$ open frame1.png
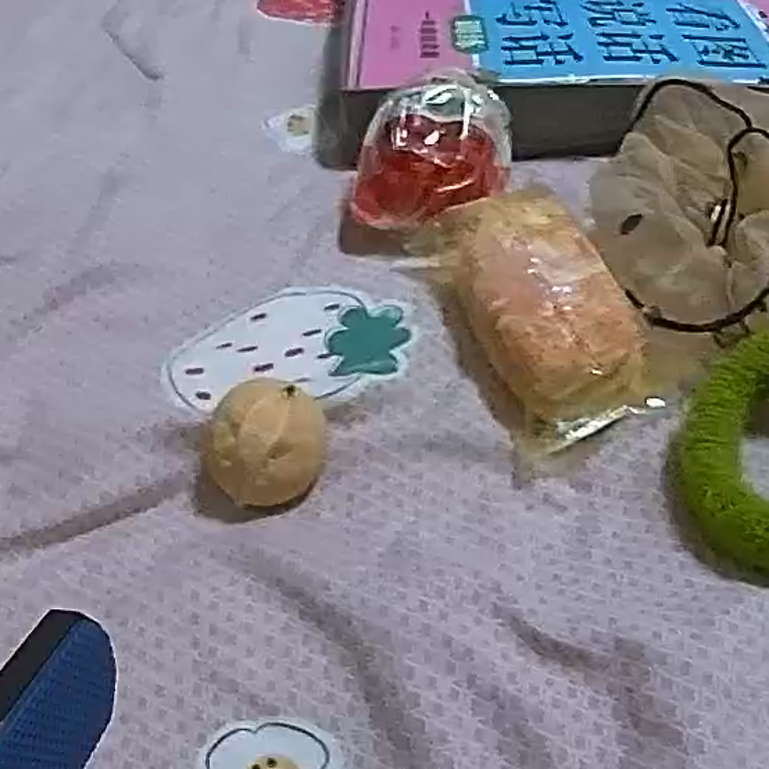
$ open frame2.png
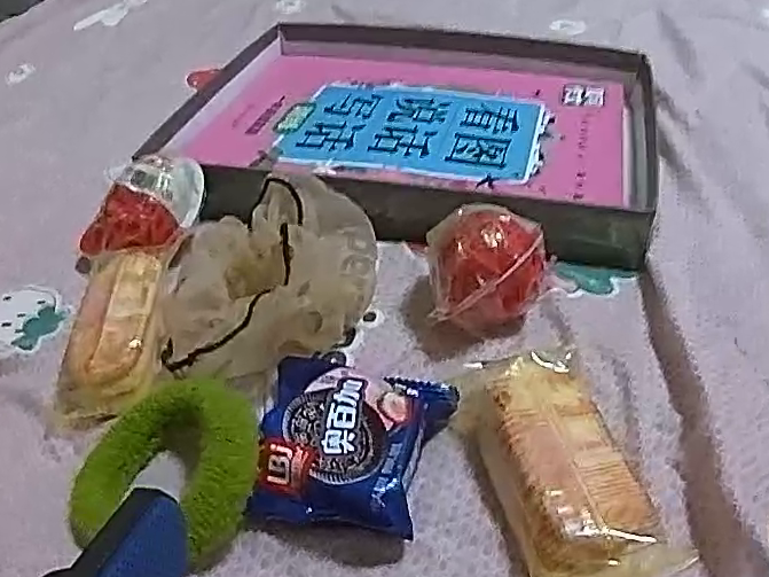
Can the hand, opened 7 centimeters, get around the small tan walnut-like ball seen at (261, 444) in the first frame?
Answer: yes
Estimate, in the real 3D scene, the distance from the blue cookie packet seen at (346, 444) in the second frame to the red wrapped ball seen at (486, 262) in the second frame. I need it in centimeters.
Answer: 9.7
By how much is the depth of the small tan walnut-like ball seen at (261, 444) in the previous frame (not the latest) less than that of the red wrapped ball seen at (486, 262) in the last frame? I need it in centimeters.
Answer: 6.7
